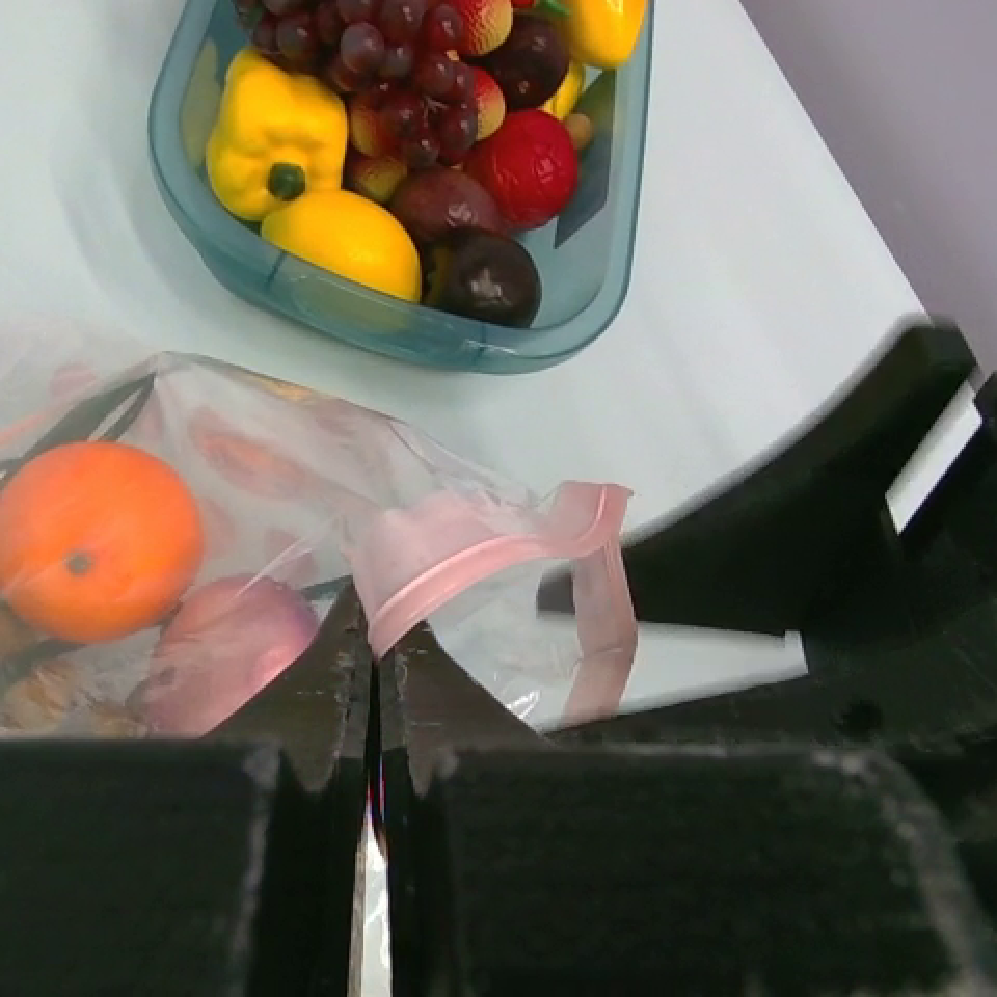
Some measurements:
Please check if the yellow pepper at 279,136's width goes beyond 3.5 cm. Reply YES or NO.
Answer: YES
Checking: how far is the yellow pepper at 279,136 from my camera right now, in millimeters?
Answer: 397
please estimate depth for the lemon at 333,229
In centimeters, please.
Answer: 39.1
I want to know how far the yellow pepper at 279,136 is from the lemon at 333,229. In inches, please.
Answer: 2.2
